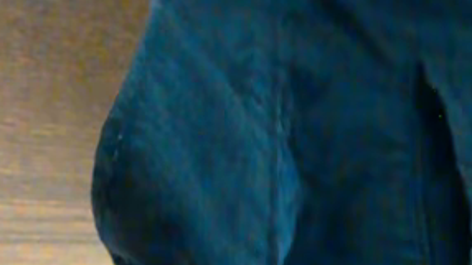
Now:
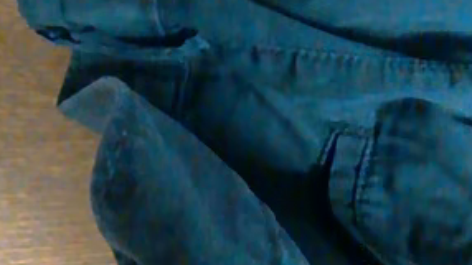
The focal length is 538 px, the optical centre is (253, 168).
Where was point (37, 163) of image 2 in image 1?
[113, 85]
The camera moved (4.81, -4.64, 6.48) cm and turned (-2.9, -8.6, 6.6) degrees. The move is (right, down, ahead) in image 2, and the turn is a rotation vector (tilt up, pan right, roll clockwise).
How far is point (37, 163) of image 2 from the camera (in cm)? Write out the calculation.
Match in image 1: (113, 85)
Lens distortion: small
Without the rotation = (113, 85) rotated by (2.9, 8.6, -6.6) degrees = (186, 71)
Parallax in x = 186 − 37 = 149 px
Pixels from centre = 186 − 253 = -67 px
Depth = (focal length × move right − pixels from centre × move ahead) / parallax = (538 × 4.81 − (-67) × 6.48) / 149 = (2587.78 − (-434.16)) / 149 = 3021.94 / 149 = 20.3 cm
